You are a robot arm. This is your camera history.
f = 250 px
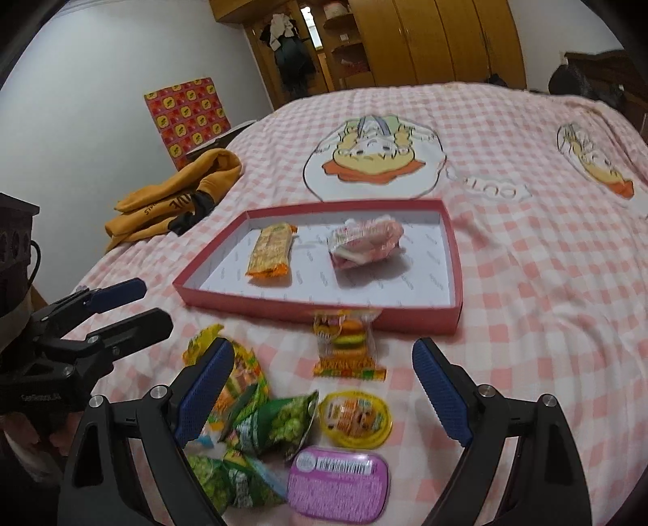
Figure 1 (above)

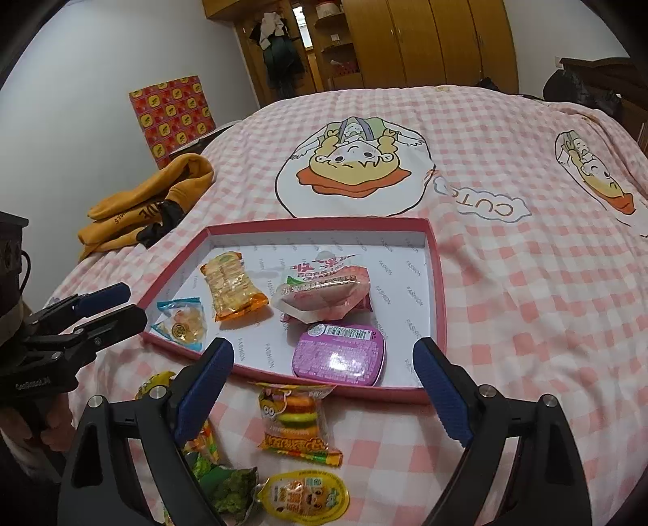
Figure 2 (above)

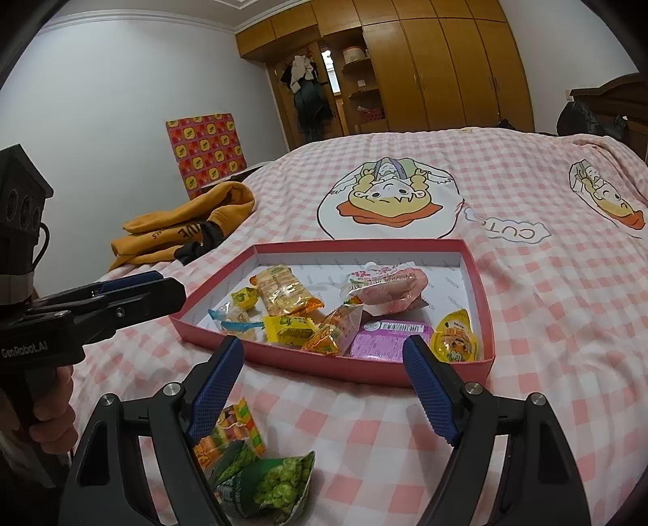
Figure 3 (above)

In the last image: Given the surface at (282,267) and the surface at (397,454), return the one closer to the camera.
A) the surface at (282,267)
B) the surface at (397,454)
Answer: B) the surface at (397,454)
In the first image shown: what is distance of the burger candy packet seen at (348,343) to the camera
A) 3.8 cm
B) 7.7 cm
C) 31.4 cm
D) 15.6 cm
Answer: D) 15.6 cm
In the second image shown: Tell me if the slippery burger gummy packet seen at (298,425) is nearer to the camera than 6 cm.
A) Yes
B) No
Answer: B) No
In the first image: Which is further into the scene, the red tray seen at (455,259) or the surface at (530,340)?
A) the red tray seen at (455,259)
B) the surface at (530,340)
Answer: A) the red tray seen at (455,259)
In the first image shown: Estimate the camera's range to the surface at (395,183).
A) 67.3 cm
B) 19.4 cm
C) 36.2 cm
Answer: C) 36.2 cm
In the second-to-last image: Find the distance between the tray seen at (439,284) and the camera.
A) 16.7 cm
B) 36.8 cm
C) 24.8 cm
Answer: A) 16.7 cm
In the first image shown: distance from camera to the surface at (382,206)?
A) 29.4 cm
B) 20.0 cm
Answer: A) 29.4 cm
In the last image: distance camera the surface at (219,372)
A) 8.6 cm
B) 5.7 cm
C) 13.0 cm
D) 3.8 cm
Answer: A) 8.6 cm
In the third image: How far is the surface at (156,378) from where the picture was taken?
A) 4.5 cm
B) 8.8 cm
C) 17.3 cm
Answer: C) 17.3 cm
